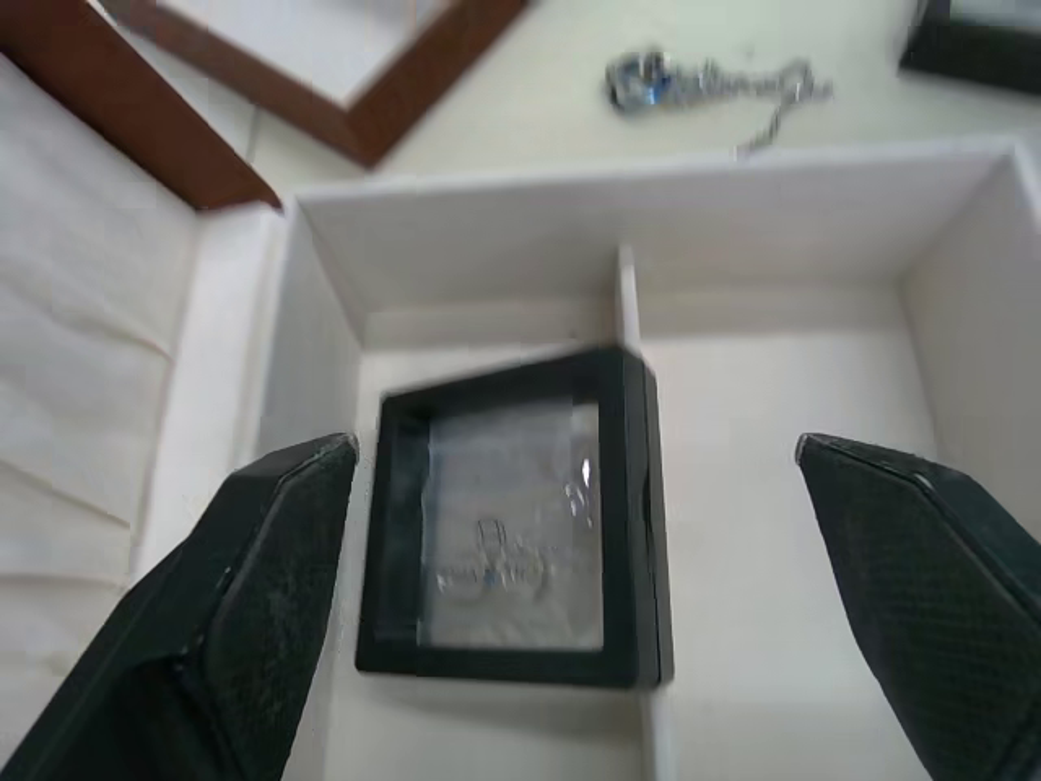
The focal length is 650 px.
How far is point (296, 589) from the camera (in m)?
0.074
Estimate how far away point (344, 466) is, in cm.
9.5
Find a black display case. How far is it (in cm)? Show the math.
Position in the image: (514, 557)
Edges: (514, 368), (514, 680)
Apparent span = 680 - 368 = 312 px
Real span ≈ 6.8 cm
Distance from the camera = focal length * real span / apparent span = 650 * 6.8 / 312 = 14.2 cm
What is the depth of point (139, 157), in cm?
13.5
